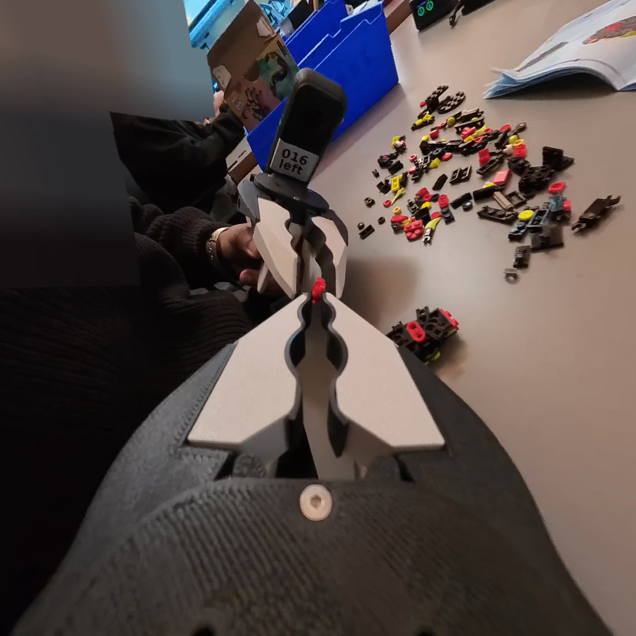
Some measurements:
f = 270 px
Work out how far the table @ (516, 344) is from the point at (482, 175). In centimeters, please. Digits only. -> 16.7
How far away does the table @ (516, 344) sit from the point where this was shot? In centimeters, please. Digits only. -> 15.4
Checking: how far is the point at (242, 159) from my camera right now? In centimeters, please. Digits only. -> 75.5
